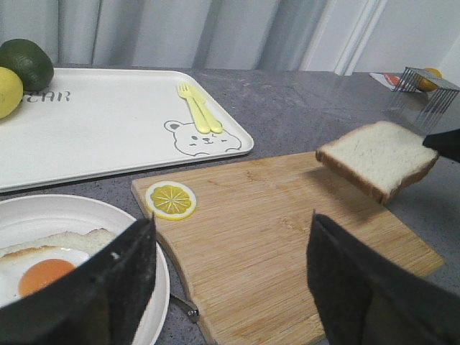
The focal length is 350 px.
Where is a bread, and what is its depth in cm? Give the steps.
Location: (381, 156)
Edge pixels: (348, 134), (416, 181)
Apparent size = √((416 − 348)² + (181 − 134)²) = 83 px
Actual size ≈ 10.0 cm
Depth = focal length × actual size / apparent size = 350 × 10.0 / 83 = 42.2 cm
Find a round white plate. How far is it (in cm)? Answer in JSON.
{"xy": [32, 217], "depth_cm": 33.7}
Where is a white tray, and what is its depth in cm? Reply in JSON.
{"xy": [101, 122], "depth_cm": 50.5}
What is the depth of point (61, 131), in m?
0.464
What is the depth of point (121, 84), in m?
0.612
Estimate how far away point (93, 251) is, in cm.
31.5
